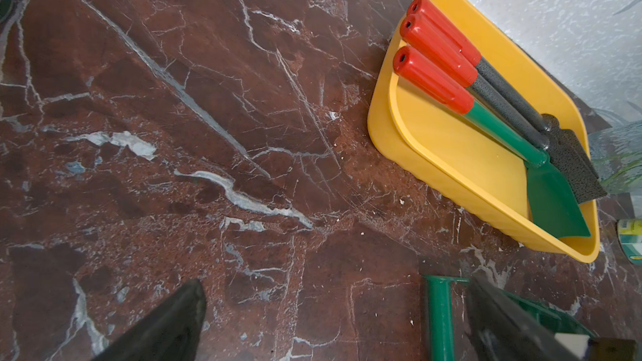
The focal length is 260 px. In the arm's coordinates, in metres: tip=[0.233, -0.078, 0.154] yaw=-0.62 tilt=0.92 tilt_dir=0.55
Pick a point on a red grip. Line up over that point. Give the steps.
Red grip: at (420, 6)
Going straight down, the gripper lands at: (255, 265)
Offset right in the picture ≈ 0.123 m
Offset up in the picture ≈ 0.229 m
Picture right, in the arm's axes = (cos(yaw), sin(yaw)) = (cos(-0.62), sin(-0.62)) = (0.814, -0.581)
Picture up, in the arm's axes = (-sin(yaw), cos(yaw)) = (0.581, 0.814)
Move = offset right * picture right + offset up * picture up = 0.123 * (0.814, -0.581) + 0.229 * (0.581, 0.814) = (0.233, 0.115) m
New position = tip + move = (0.233, -0.078) + (0.233, 0.115) = (0.466, 0.037) m
Distance to move = sqrt(0.233^2 + 0.115^2) = 0.260 m
Lined up already (within 0.02 m)? 0.260 >= 0.02, so no
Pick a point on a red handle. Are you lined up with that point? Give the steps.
Red handle: at (415, 68)
Going straight down, the gripper lands at: (255, 265)
Offset right in the picture ≈ 0.108 m
Offset up in the picture ≈ 0.156 m
Picture right, in the arm's axes = (cos(yaw), sin(yaw)) = (cos(-0.62), sin(-0.62)) = (0.814, -0.581)
Picture up, in the arm's axes = (-sin(yaw), cos(yaw)) = (0.581, 0.814)
Move = offset right * picture right + offset up * picture up = 0.108 * (0.814, -0.581) + 0.156 * (0.581, 0.814) = (0.179, 0.064) m
New position = tip + move = (0.233, -0.078) + (0.179, 0.064) = (0.412, -0.014) m
Distance to move = sqrt(0.179^2 + 0.064^2) = 0.190 m
Lined up (within 0.02 m)? 0.190 >= 0.02, so no
